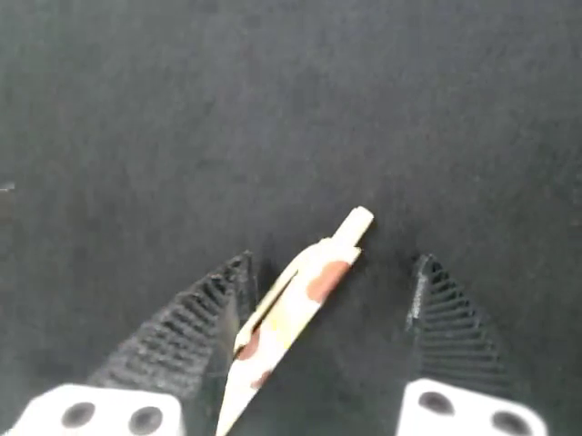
* **the pen at 296,304 distance from viewpoint:** 13.0 centimetres
* **the point at 385,16 z-depth:** 13.3 centimetres
* **depth at the point at 296,262:** 13.9 centimetres
* **the point at 270,292 / the pen at 296,304 distance:** 1.3 centimetres
* **depth to the point at 270,292:** 14.0 centimetres
